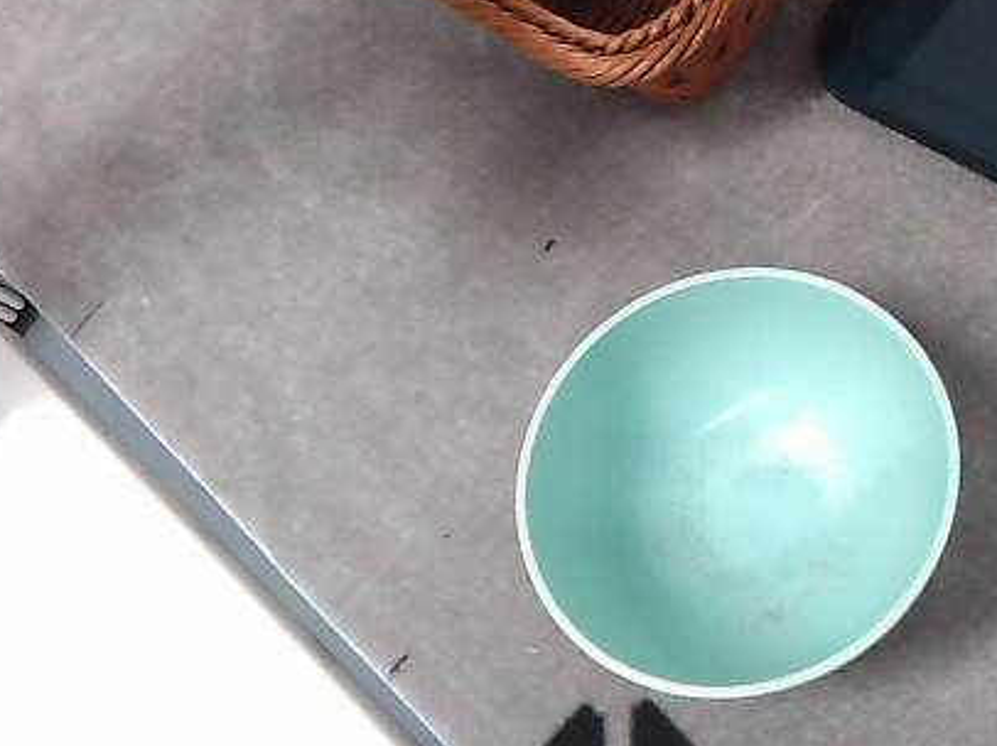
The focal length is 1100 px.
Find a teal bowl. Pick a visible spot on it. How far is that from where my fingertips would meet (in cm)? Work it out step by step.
Where the fingertips would meet: pixel (620, 741), depth ≈ 12.3 cm
Teal bowl: pixel (735, 479), depth ≈ 34.4 cm
Ahead = object depth − fingertip depth = 34.4 − 12.3 = 22.1 cm
Right of the fingertips ≈ 3.8 cm
Down from the fingertips ≈ -2.8 cm
Straight-line distance = √(ahead² + right² + down²) = √(22.1² + 3.8² + (-2.8)²) = 22.6 cm
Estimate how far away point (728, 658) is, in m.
0.303
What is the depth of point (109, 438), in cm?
45.0
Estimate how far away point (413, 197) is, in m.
0.431
